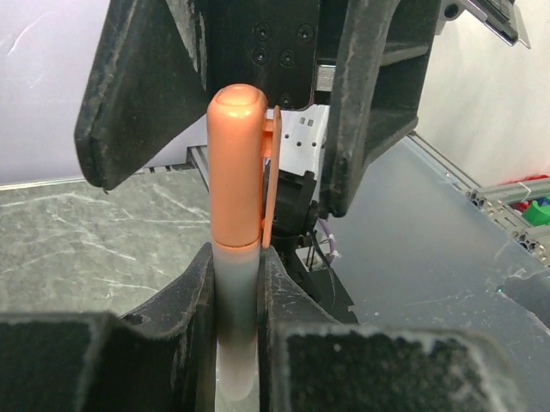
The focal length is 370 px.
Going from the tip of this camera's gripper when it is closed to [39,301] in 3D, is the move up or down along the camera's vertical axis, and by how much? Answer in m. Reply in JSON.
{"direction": "down", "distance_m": 0.096}

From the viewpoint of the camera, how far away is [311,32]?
0.412 ft

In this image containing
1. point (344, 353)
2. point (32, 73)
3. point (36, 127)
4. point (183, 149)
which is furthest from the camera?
point (183, 149)

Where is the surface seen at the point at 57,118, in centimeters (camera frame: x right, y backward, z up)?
(-34.9, -57.4, 14.1)

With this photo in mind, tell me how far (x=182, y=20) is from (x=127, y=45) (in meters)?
0.03

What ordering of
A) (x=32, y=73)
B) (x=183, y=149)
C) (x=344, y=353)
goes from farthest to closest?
(x=183, y=149) → (x=32, y=73) → (x=344, y=353)

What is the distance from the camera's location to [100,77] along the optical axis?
0.233 feet

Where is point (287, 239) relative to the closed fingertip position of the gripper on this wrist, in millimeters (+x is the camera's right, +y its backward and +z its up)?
(29, -333, -25)

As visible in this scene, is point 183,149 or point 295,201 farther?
point 183,149

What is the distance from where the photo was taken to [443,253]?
62.1cm

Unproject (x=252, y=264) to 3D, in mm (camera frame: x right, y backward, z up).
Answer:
(-7, -111, -18)

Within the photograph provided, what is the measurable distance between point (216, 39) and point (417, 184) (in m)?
0.71

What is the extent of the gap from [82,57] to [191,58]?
0.53 meters

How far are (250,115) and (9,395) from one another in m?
0.07

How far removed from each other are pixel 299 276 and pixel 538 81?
147.9 cm

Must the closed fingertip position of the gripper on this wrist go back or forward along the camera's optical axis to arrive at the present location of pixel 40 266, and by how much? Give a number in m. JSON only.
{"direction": "forward", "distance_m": 0.313}

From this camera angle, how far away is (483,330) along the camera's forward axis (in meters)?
0.52

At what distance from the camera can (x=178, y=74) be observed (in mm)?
101

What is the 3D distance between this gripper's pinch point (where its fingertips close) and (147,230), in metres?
0.43

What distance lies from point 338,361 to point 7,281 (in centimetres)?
53.0

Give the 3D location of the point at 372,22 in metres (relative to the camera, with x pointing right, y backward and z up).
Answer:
(0.019, -0.074, 0.036)

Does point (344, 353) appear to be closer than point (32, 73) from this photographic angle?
Yes

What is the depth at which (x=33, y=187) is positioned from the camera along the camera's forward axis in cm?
56.5

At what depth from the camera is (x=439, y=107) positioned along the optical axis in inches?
49.95

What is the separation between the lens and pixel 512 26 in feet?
1.72

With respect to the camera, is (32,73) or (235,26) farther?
(32,73)

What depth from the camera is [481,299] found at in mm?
557
